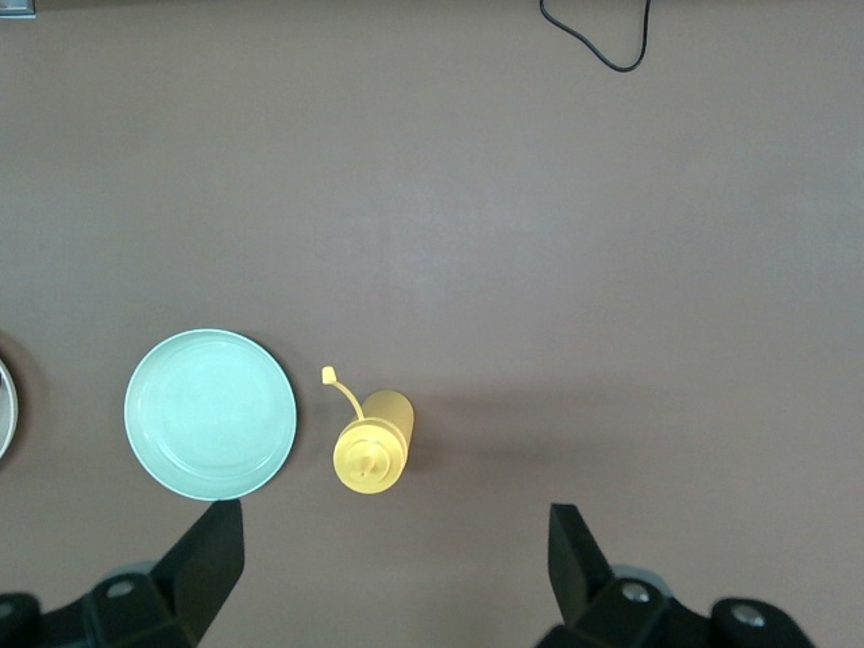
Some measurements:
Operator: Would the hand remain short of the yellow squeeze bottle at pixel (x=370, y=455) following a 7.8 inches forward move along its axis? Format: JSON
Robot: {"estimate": true}
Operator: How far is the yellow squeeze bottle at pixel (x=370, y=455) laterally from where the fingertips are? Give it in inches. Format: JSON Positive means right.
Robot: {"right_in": -1.6}
